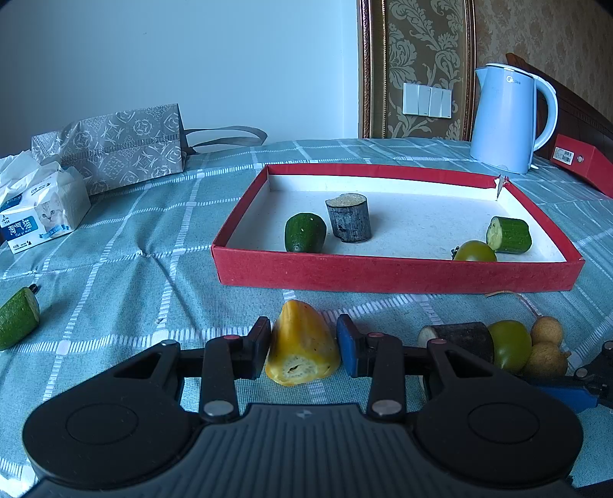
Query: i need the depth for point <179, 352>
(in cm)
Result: 8.9 cm.
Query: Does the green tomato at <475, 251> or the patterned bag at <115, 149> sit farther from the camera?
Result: The patterned bag.
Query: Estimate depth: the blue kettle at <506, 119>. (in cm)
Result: 43.5 cm.
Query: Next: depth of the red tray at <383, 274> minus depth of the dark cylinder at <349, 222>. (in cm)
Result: -5.3 cm.
